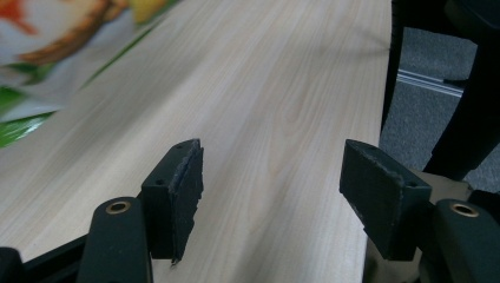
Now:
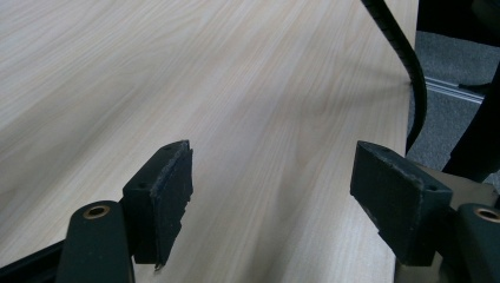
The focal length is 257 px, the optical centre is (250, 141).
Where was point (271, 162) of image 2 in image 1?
[243, 172]
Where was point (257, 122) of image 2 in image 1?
[230, 130]
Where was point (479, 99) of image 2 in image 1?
[460, 93]
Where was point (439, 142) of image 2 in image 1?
[425, 137]
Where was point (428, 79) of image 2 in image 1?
[412, 75]
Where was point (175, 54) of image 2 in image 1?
[148, 62]
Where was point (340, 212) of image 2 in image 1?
[310, 222]
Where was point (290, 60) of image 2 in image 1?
[265, 65]
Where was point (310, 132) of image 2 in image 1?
[283, 140]
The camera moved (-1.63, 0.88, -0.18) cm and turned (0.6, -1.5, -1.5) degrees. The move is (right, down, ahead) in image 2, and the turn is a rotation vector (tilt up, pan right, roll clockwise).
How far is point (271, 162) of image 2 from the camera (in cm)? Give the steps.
In image 1: (243, 172)
Lens distortion: small
Without the rotation = (243, 172) rotated by (-0.6, 1.5, 1.5) degrees = (249, 175)
Disparity in x = 249 - 271 = -22 px
Pixels from centre = 249 - 250 = -1 px
Depth = (focal length · move right - pixels from centre · move ahead) / disparity = (257 · (-1.63) - (-1) · (-0.18)) / (-22) = (-418.91 - 0.18) / (-22) = -419.09 / (-22) = 19.0 cm
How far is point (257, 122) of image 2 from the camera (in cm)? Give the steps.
In image 1: (230, 130)
Lens distortion: small
Without the rotation = (230, 130) rotated by (-0.6, 1.5, 1.5) degrees = (237, 132)
Disparity in x = 237 - 257 = -20 px
Pixels from centre = 237 - 250 = -13 px
Depth = (focal length · move right - pixels from centre · move ahead) / disparity = (257 · (-1.63) - (-13) · (-0.18)) / (-20) = (-418.91 - 2.34) / (-20) = -421.25 / (-20) = 21.1 cm
